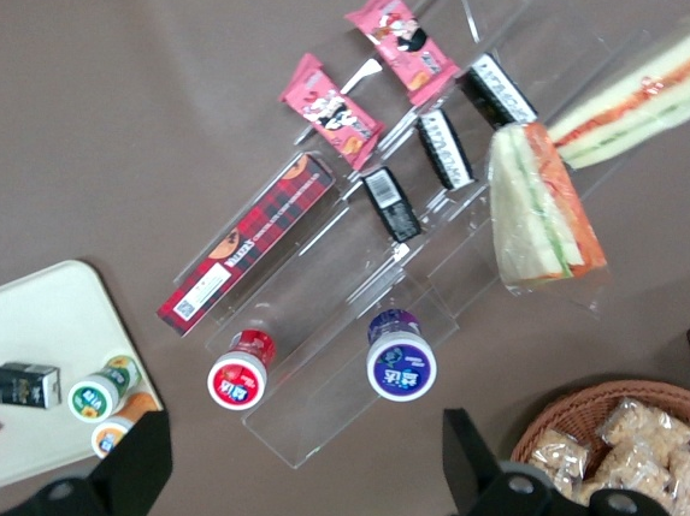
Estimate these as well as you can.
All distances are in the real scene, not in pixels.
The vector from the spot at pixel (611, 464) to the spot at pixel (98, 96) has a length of 30 inches.
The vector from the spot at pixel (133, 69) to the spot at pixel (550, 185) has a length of 19 inches.
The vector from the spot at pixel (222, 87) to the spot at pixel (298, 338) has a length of 13 inches.
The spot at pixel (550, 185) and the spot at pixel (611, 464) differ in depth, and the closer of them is the spot at pixel (550, 185).
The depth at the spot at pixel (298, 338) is 24 inches.
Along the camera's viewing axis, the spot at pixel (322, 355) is 24 inches out.
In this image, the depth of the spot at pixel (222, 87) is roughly 22 inches.
